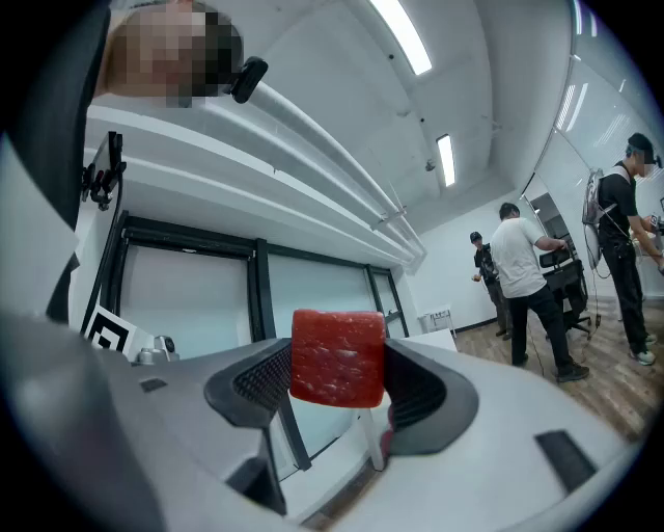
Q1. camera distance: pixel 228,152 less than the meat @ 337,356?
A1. nope

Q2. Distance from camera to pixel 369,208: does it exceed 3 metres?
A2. nope

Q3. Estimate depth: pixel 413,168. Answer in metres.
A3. approx. 2.547 metres

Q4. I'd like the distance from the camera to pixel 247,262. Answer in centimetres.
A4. approx. 103.2 centimetres

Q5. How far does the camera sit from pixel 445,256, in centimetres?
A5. approx. 322.4 centimetres

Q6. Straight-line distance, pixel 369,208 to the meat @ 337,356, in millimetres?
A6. approx. 1501 millimetres

